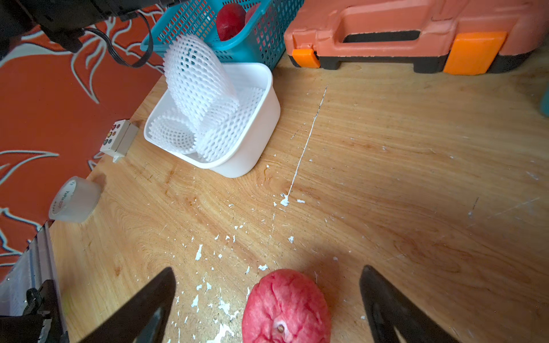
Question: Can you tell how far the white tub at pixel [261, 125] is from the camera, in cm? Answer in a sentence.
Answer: The camera is 26.2 cm from the white tub at pixel [261, 125].

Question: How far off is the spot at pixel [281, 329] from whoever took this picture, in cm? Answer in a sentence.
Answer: Its depth is about 14.0 cm.

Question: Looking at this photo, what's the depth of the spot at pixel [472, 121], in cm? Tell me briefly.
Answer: 19.4 cm, roughly.

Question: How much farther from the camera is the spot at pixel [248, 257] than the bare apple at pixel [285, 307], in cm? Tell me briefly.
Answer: 9.5 cm farther.

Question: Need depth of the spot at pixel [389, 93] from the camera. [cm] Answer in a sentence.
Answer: I'd say 24.6 cm.

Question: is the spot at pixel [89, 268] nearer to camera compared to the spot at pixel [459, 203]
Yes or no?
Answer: no

